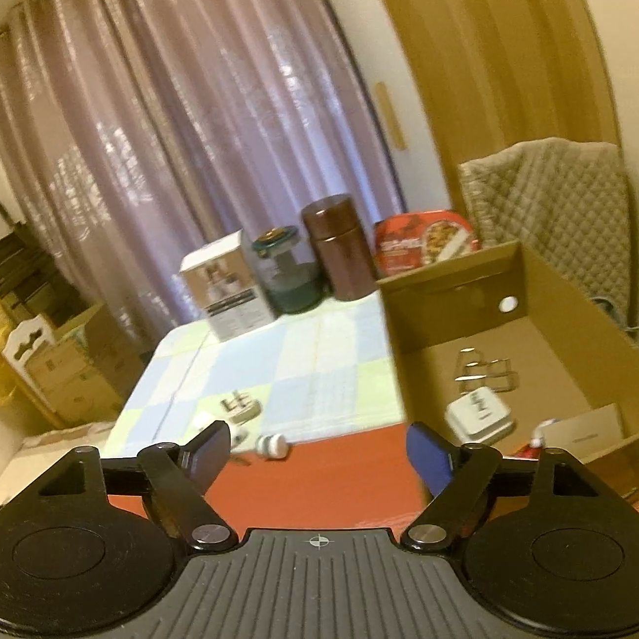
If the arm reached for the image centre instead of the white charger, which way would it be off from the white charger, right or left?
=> Left
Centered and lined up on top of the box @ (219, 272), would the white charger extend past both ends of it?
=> No
